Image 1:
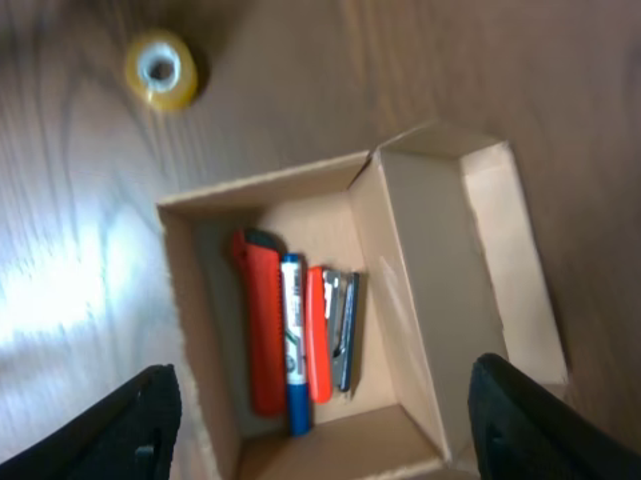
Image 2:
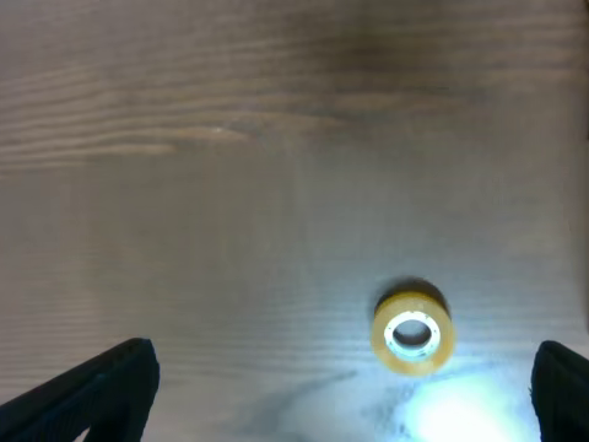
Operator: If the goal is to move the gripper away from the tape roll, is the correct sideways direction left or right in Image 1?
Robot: Right
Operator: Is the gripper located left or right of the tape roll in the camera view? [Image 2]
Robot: Left
